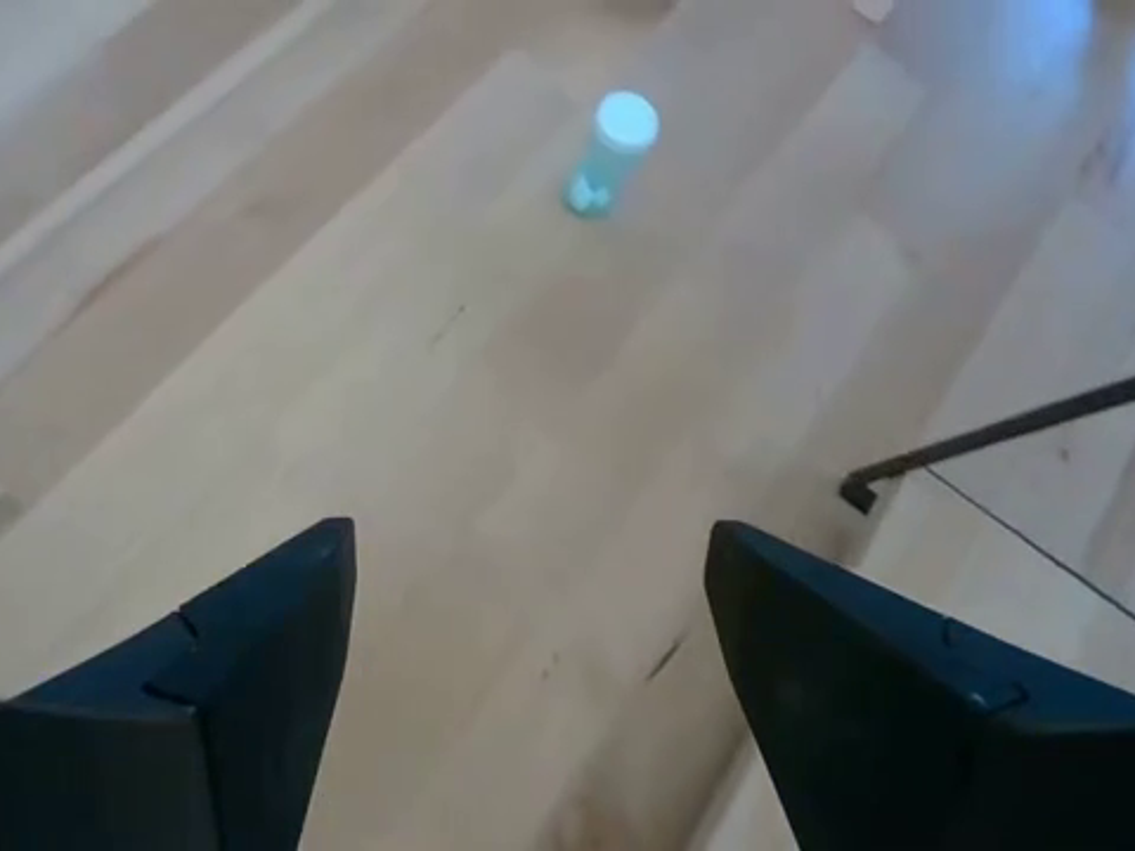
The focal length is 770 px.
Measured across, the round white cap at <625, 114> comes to 0.027 m.
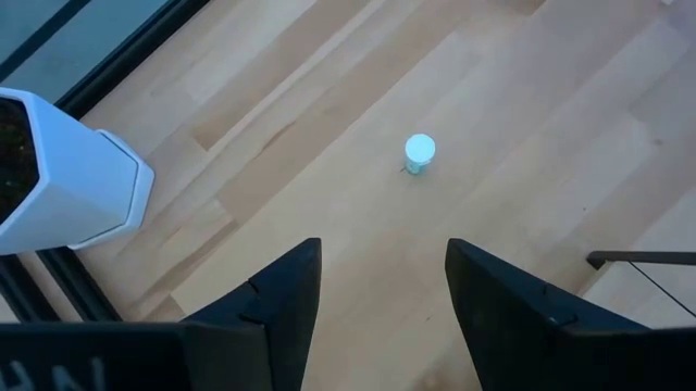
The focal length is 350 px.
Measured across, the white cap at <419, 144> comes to 0.026 m.
